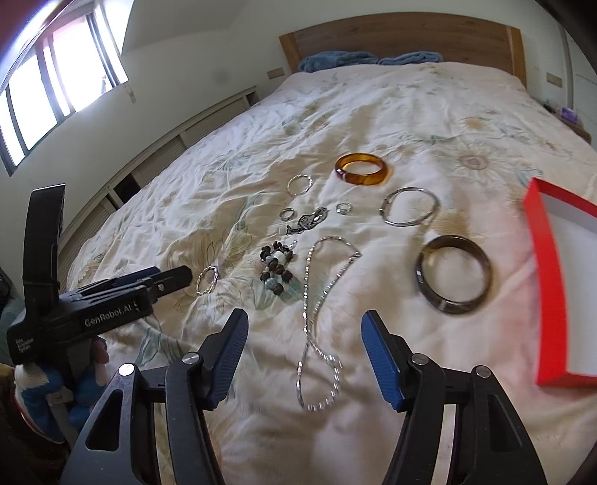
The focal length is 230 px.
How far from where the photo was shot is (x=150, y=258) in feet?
1.024

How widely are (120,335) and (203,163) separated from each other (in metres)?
0.522

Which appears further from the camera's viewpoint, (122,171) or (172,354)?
(122,171)

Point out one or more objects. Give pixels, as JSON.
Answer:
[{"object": "silver chain necklace", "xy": [306, 315]}, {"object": "dark bangle", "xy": [453, 275]}, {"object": "amber bangle", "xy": [362, 168]}, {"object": "wooden bead bracelet", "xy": [278, 270]}, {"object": "thin silver bangle", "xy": [408, 206]}, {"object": "wooden headboard", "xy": [403, 40]}]

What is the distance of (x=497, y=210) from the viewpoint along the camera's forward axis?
0.189m

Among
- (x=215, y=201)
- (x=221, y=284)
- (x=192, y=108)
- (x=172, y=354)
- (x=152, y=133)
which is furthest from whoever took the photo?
(x=192, y=108)

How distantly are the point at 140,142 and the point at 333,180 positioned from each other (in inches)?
56.37

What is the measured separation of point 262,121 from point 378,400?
2.832ft

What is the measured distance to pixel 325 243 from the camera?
238 mm

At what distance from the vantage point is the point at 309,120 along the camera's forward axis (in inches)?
21.16

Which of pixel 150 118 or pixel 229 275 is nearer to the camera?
pixel 229 275

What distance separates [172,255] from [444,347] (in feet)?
1.018

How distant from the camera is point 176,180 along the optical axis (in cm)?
55.9

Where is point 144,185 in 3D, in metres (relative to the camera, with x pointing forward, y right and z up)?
(1.193, -1.044, 0.451)

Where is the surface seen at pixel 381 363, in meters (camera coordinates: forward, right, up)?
(0.082, 0.031, -0.045)

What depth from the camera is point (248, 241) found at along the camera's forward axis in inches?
11.04

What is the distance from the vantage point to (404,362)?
2.88 inches

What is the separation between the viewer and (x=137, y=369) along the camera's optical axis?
0.197 feet
